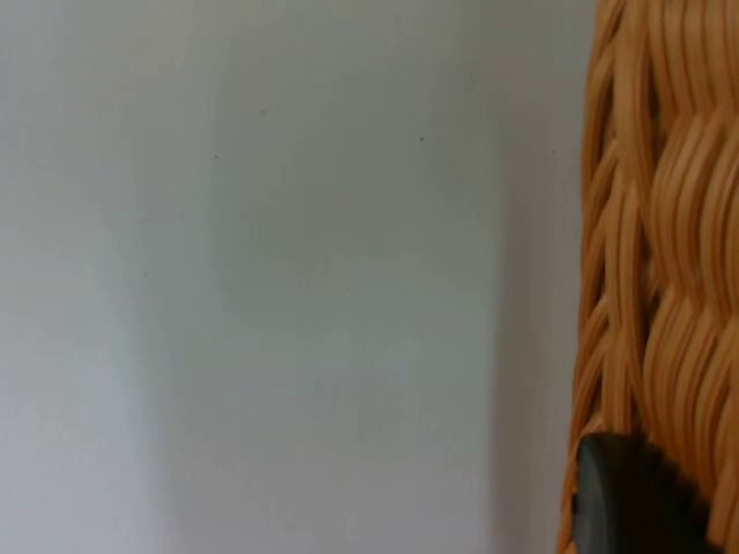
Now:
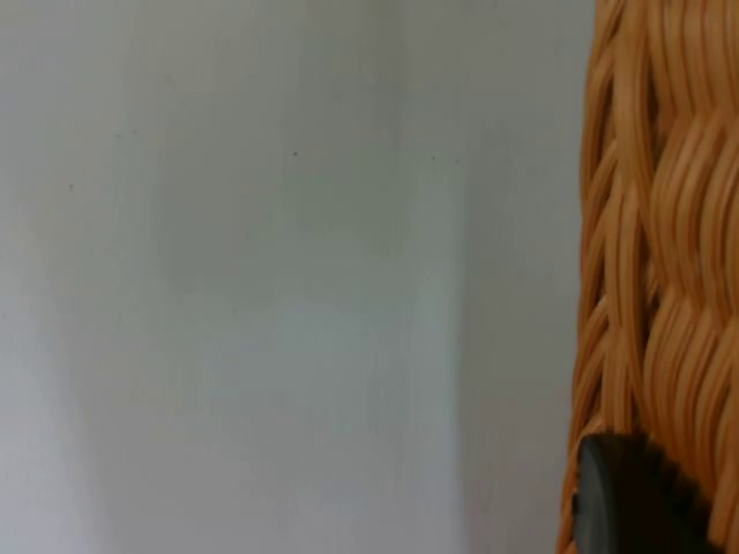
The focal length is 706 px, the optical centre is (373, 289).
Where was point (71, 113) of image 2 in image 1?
[219, 86]
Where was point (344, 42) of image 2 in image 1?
[479, 29]
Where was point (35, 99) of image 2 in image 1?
[188, 70]
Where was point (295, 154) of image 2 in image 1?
[421, 138]
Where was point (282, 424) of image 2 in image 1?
[384, 403]
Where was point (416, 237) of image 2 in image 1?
[530, 228]
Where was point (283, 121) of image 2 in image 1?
[413, 105]
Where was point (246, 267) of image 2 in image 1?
[365, 246]
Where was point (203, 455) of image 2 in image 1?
[309, 425]
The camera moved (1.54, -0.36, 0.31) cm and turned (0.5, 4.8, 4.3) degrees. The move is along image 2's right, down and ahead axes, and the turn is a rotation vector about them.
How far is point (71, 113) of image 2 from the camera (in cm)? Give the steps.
Match in image 1: (219, 86)
Lens distortion: small
Corrected for the turn = (219, 86) rotated by (-0.5, -4.8, -4.3) degrees = (141, 103)
Parallax in x = 141 − 71 = 70 px
Pixels from centre = 141 − 373 = -232 px
Depth = (focal length × move right − pixels from centre × move ahead) ÷ parallax = (706 × 1.54 − (-232) × 0.31) ÷ 70 = (1087.24 − (-71.92)) ÷ 70 = 1159.16 ÷ 70 = 16.6 cm
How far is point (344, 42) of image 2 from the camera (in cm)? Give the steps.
Match in image 1: (479, 29)
Lens distortion: small
Corrected for the turn = (479, 29) rotated by (-0.5, -4.8, -4.3) degrees = (400, 33)
Parallax in x = 400 − 344 = 56 px
Pixels from centre = 400 − 373 = 27 px
Depth = (focal length × move right − pixels from centre × move ahead) ÷ parallax = (706 × 1.54 − 27 × 0.31) ÷ 56 = (1087.24 − 8.37) ÷ 56 = 1078.87 ÷ 56 = 19.3 cm
